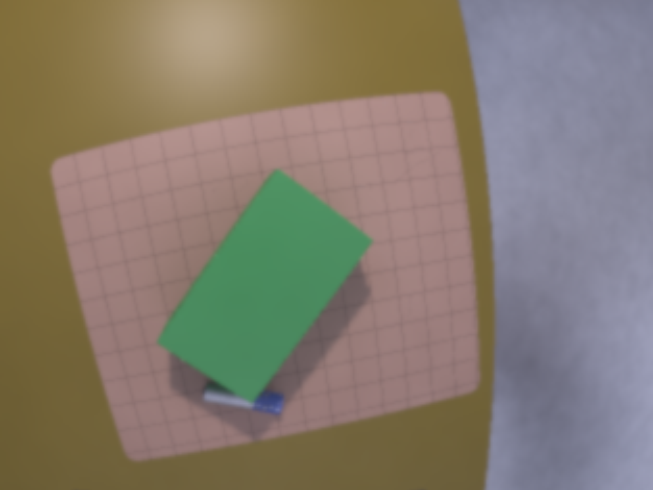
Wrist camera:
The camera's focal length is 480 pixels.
In camera coordinates, the box at [263, 286] has a depth of 31.4 cm.
In camera coordinates, the battery at [263, 403] has a depth of 36.9 cm.
In camera coordinates, the spot at [44, 76] has a depth of 33.0 cm.
In camera coordinates, the spot at [15, 86] has a depth of 32.5 cm.
In camera coordinates, the spot at [462, 247] has a depth of 41.1 cm.
In camera coordinates, the spot at [134, 253] has a depth of 35.7 cm.
Measured point to point, the box at [263, 286] and the battery at [263, 403] are 11.5 cm apart.
